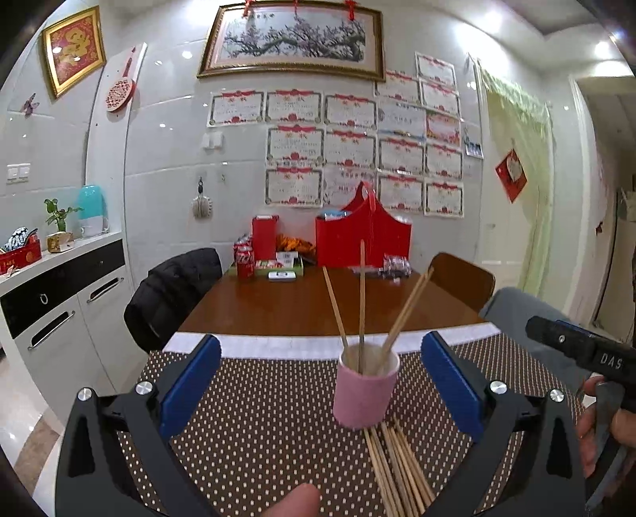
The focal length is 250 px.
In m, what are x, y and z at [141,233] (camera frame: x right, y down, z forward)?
(-0.982, -0.183, 1.079)

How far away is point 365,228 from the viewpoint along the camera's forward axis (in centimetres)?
100.1

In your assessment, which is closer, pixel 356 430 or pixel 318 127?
pixel 356 430

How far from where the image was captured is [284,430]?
0.952 feet

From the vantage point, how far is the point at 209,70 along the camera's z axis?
2.834 feet

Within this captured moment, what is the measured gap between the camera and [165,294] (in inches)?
24.57

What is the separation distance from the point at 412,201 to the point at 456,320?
780mm

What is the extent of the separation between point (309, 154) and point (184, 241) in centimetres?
76.7

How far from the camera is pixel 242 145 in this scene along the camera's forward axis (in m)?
1.033

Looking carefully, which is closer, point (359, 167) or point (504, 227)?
point (359, 167)

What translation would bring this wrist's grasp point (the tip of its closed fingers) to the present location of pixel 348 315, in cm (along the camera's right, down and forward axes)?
(7.7, 9.6, 51.5)

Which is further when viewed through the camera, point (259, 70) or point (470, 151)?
point (470, 151)

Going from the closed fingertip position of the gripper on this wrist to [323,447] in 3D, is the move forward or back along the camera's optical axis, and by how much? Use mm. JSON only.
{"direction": "forward", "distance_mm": 133}

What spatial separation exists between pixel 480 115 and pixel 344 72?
909mm

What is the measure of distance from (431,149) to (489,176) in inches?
18.91

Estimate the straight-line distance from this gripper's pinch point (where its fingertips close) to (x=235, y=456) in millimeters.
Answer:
258

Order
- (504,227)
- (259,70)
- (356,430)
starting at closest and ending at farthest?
(356,430) < (259,70) < (504,227)

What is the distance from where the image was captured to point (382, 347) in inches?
12.55

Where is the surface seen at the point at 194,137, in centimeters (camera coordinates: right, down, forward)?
(-62.3, -64.3, 98.4)

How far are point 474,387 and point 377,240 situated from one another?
991 millimetres

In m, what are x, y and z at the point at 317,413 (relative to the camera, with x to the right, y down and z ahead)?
(-0.005, 0.223, 0.326)

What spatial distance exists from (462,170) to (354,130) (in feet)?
2.250

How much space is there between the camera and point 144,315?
520 millimetres

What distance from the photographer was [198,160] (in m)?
1.024

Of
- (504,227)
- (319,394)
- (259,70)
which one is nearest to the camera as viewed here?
(319,394)

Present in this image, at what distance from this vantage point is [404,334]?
53.8 cm

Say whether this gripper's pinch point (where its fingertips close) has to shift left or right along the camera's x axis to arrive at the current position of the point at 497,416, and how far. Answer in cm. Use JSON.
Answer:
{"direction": "right", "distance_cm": 5.4}
